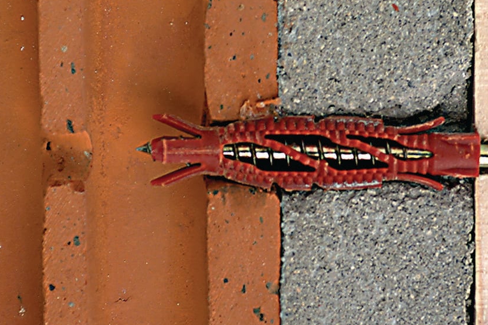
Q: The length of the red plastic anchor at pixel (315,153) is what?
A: About 2.4 inches.
